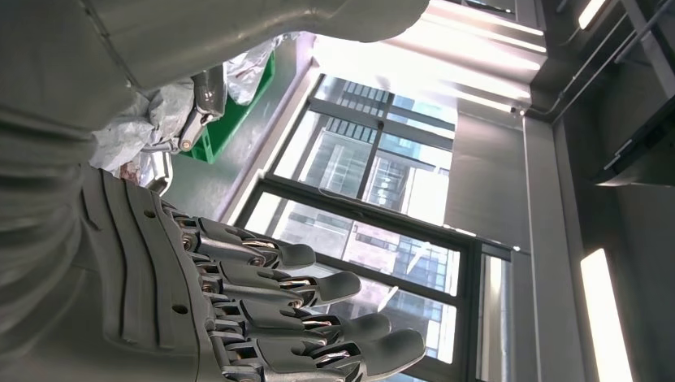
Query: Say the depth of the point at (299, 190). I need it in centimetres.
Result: 316.2
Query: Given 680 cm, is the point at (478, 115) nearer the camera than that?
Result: Yes.
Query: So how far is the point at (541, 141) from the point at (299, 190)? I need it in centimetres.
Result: 233.0
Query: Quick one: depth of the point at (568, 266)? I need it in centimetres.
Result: 253.7
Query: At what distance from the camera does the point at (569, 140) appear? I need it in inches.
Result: 120.7
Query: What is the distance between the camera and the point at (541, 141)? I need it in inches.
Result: 129.5
